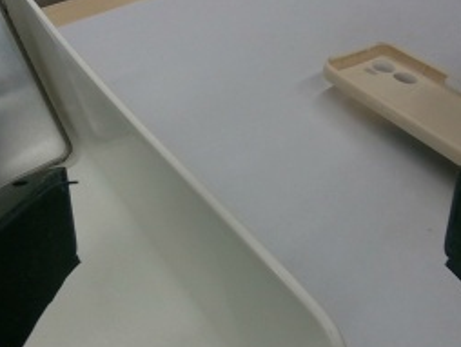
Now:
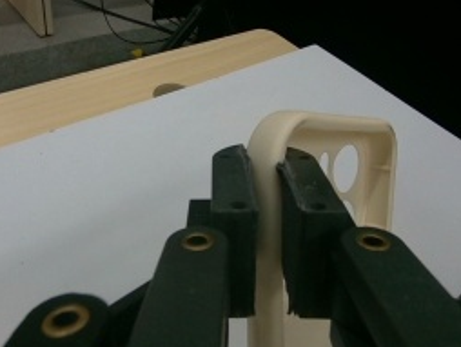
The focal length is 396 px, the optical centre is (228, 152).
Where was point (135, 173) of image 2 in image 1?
[235, 11]
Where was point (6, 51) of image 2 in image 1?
hidden
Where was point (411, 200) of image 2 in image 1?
out of view
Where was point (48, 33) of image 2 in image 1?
hidden
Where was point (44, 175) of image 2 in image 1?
[165, 16]
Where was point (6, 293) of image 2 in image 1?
[157, 73]
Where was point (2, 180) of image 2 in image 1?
[136, 20]
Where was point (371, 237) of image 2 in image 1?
on the gripper
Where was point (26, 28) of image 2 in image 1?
hidden
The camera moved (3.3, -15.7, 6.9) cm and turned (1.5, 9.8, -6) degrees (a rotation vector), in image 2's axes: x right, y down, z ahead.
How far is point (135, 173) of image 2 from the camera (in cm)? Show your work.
Same point in image 1: (235, 11)
Lens distortion: small
With the camera's turn undone = (235, 11) rotated by (-1.5, -9.8, 6) degrees = (181, 19)
Disparity in y = 19 - 173 = -154 px
Pixels from centre = 19 - 152 = -133 px
Depth = (focal length * move down - pixels from centre * move ahead) / disparity = (396 * (-15.7) - (-133) * 6.9) / (-154) = (-6217.2 - (-917.7)) / (-154) = -5299.5 / (-154) = 34.4 cm
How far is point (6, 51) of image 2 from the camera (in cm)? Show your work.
Same point in image 1: hidden, so can't triangulate
Depth by eye ~ 150.7 cm
